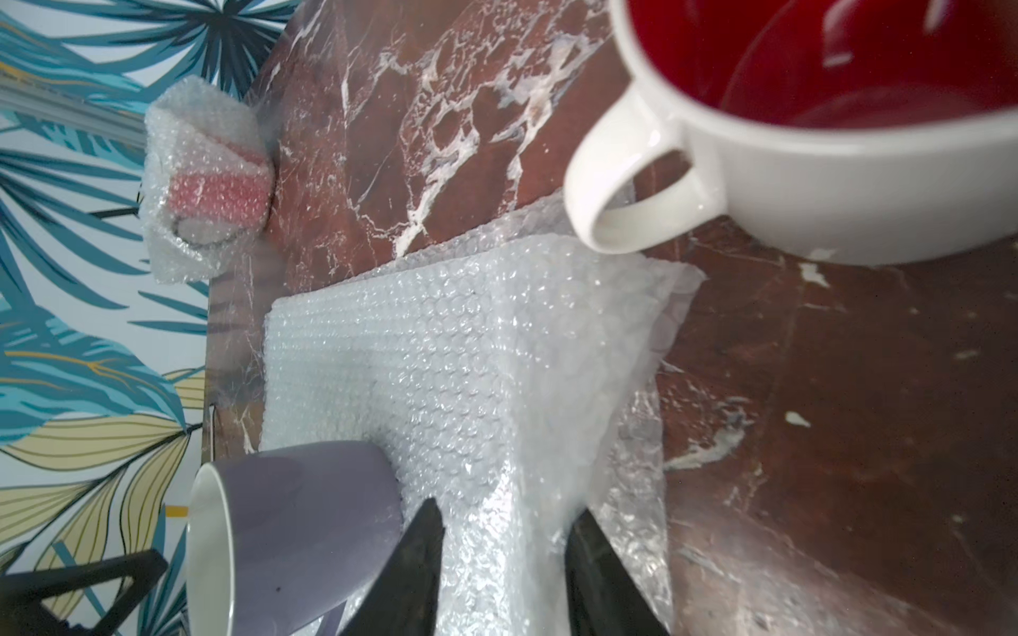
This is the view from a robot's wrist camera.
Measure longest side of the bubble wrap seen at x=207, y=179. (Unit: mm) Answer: 204mm
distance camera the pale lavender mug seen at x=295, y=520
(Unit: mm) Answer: 173mm
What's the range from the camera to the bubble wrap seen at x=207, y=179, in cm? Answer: 35.8cm
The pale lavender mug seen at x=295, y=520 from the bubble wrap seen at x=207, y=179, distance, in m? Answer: 0.346m
